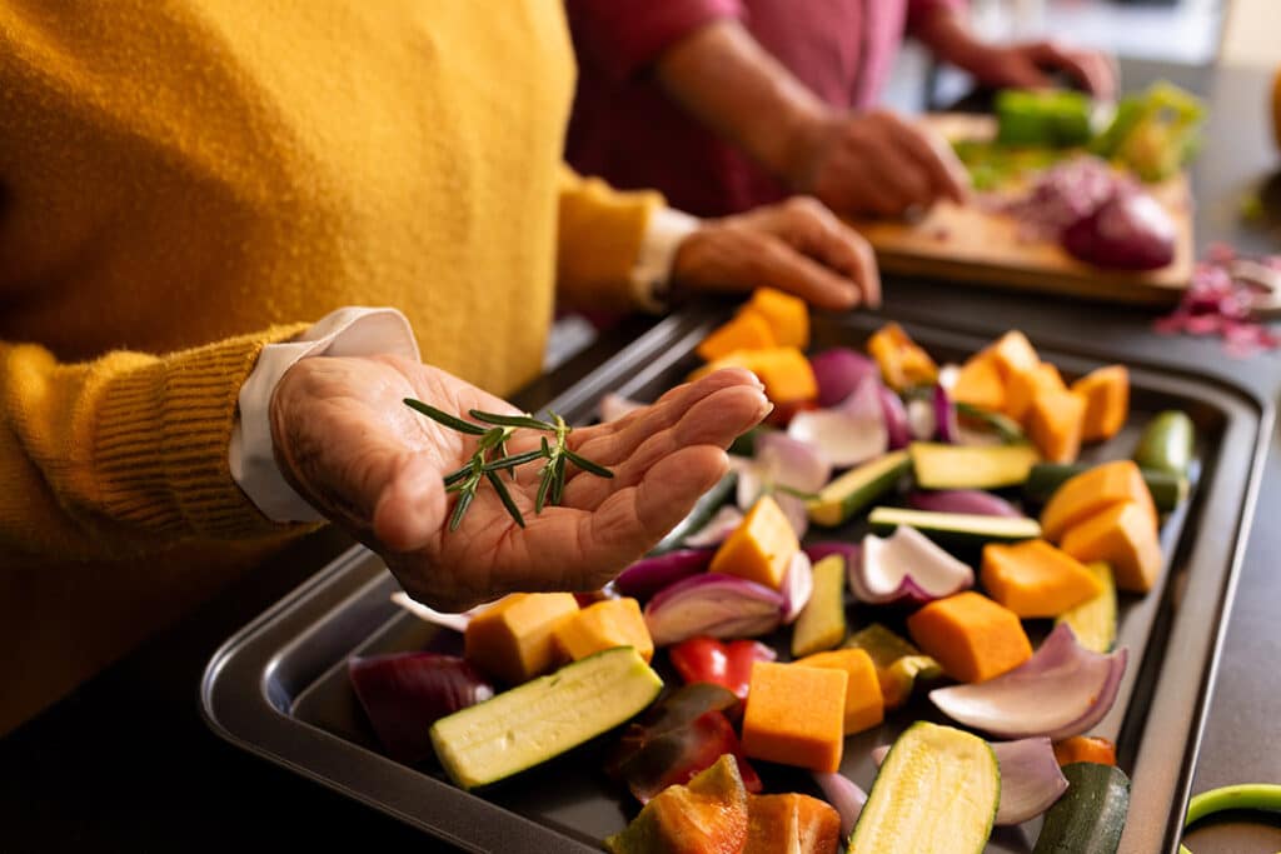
the white shirt cuff @ (x=269, y=374) depth from viewpoint ... 554 mm
the knit sweater cuff @ (x=179, y=442) distance to camera ... 562 mm
estimated depth of the green vegetable piece @ (x=544, y=715) ... 593 mm
the spot at pixel (x=886, y=479) compared to the spot at pixel (x=30, y=518), nearer ... the spot at pixel (x=30, y=518)
depth of the red onion @ (x=1041, y=693) ... 622 mm
nearer item, the spot at pixel (x=536, y=578) vs the spot at pixel (x=1177, y=719) ... the spot at pixel (x=536, y=578)
the green vegetable piece @ (x=544, y=715) / the white shirt cuff @ (x=269, y=374) distance ... 151 mm
